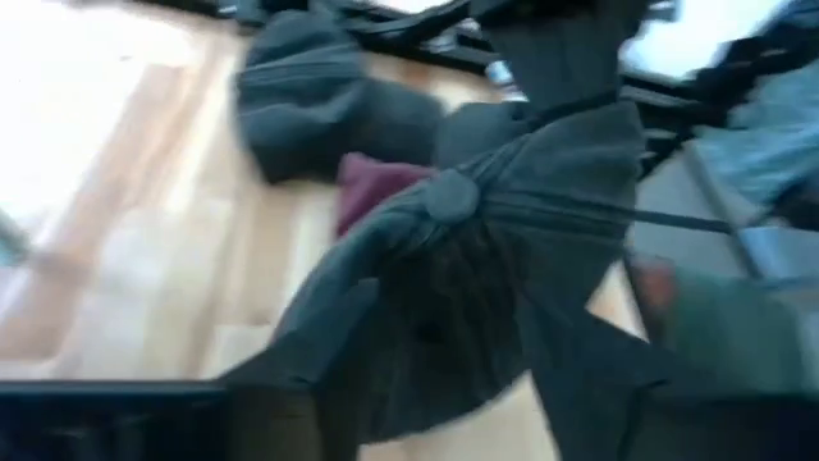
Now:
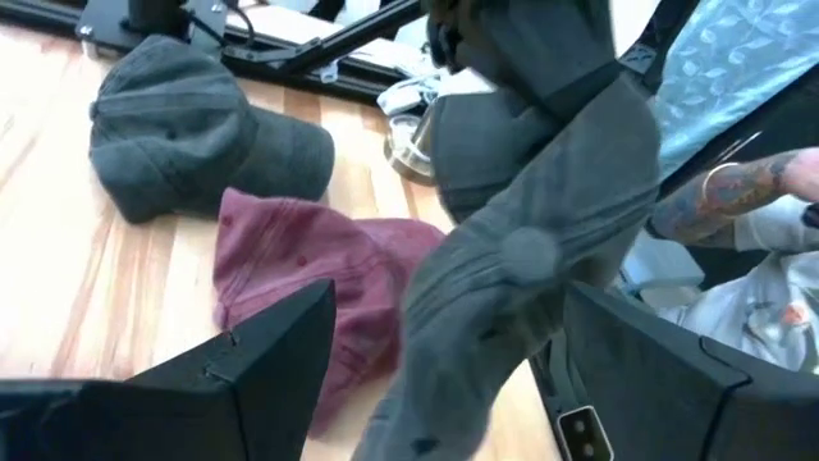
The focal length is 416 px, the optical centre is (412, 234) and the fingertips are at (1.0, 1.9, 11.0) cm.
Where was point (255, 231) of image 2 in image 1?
[373, 194]
